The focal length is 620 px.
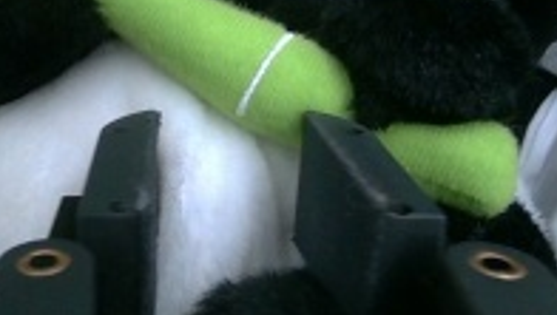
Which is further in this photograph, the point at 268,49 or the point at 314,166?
the point at 268,49

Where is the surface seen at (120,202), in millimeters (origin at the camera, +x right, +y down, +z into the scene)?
(-21, 6, 79)

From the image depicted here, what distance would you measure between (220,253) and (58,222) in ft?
0.113

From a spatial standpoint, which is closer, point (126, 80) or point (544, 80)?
point (126, 80)

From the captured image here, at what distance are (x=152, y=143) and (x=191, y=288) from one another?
0.088 feet

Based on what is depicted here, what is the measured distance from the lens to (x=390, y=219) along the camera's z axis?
7.9 cm

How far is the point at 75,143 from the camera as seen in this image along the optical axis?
0.414 feet

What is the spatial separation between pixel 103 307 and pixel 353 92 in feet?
0.204

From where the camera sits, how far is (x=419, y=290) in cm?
8.2

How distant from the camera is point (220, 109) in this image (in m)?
0.124

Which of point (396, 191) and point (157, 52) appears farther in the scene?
point (157, 52)

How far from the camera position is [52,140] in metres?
0.133

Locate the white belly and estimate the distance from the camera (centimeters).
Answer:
(228, 134), 12.3 centimeters

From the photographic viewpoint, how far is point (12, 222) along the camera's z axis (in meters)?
0.121

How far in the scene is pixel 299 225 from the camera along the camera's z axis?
111 mm

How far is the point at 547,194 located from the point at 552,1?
0.691 ft

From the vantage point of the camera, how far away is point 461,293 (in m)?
0.072

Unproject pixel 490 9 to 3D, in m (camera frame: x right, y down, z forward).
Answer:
(0.045, -0.032, 0.141)
